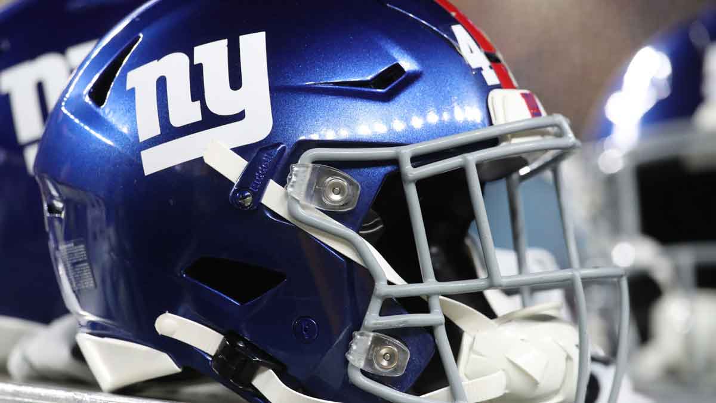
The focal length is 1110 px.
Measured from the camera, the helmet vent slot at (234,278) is 653 millimeters away.
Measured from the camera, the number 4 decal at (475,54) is 664 millimeters away.
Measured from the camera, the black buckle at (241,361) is 629 millimeters away.
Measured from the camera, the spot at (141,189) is 642 millimeters away.
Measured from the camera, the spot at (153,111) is 646 millimeters away.
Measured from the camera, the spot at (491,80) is 659 millimeters away.
